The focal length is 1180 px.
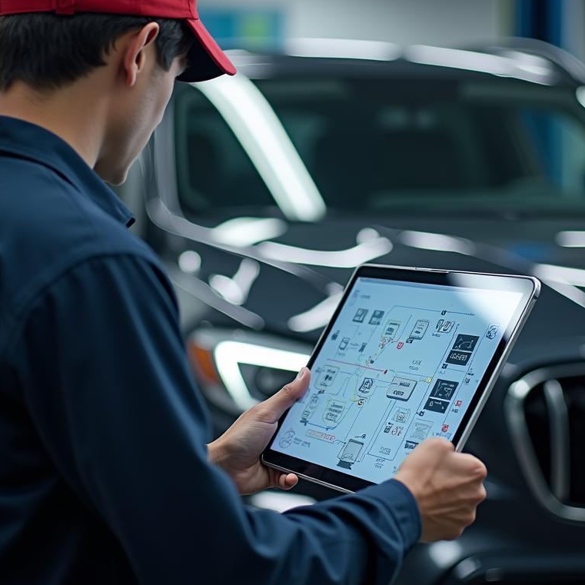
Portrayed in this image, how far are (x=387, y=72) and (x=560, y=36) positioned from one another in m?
3.69

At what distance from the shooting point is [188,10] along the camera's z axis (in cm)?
125

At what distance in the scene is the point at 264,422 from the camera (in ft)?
5.09

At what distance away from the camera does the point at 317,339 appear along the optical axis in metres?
2.48

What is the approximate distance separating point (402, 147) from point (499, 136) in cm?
56

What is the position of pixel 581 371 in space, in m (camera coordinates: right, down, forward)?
(0.58, 0.16, 2.37)

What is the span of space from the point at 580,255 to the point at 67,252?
6.60 feet

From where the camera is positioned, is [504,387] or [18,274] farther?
[504,387]

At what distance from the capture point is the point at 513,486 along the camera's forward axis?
2329 millimetres

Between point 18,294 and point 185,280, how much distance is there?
1924 mm

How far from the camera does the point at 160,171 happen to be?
137 inches

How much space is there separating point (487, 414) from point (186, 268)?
39.1 inches

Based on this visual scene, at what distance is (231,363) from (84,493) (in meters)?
1.54

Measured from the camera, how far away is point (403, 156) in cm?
379

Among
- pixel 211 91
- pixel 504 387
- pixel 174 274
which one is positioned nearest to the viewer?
pixel 504 387

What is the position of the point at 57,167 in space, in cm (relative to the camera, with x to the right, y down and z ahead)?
(-23, -12, 114)

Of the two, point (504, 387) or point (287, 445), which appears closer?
point (287, 445)

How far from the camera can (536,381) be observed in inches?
91.9

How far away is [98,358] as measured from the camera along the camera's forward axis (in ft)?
3.30

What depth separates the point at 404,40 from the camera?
43.2 feet

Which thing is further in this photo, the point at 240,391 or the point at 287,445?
the point at 240,391

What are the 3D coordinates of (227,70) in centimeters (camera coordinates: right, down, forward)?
(-8, -26, 138)

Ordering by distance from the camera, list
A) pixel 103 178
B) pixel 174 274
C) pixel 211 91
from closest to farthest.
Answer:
pixel 103 178, pixel 174 274, pixel 211 91
